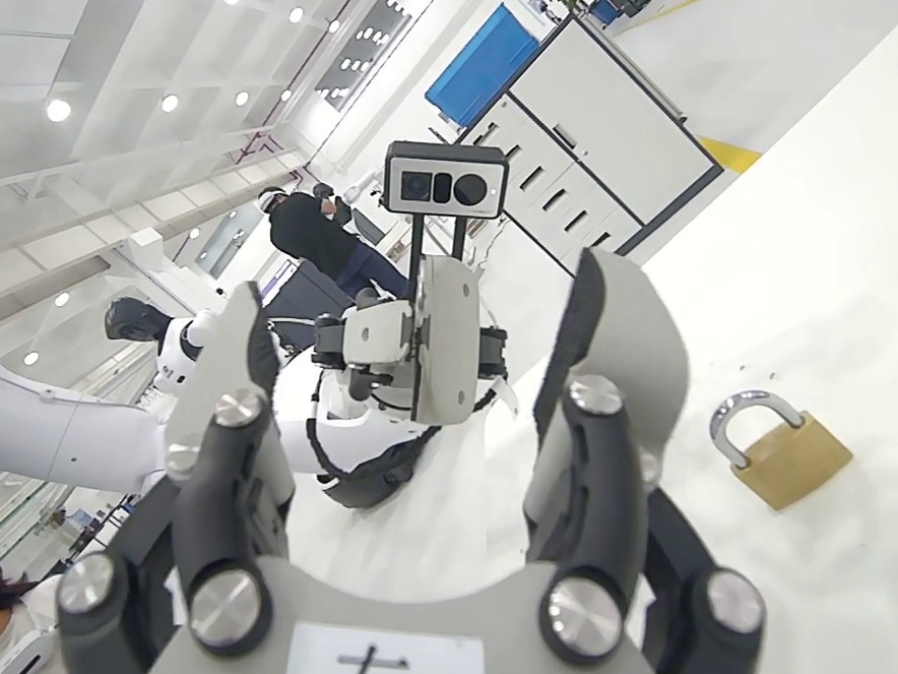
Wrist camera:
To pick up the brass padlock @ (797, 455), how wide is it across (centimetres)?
That'd be about 5.8 centimetres.
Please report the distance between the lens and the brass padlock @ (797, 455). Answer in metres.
Around 0.220 metres.
